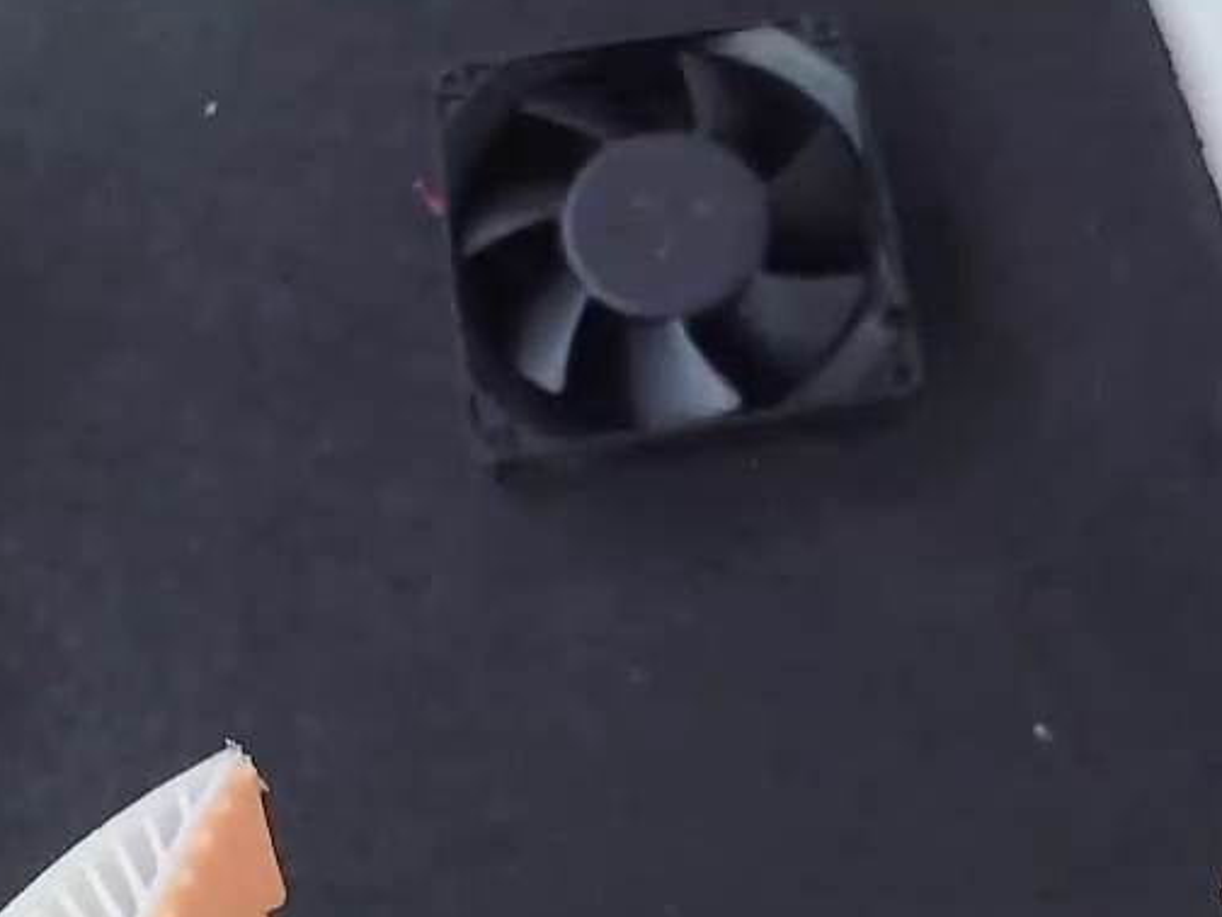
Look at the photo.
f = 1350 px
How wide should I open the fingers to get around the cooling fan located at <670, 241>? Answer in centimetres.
9.2
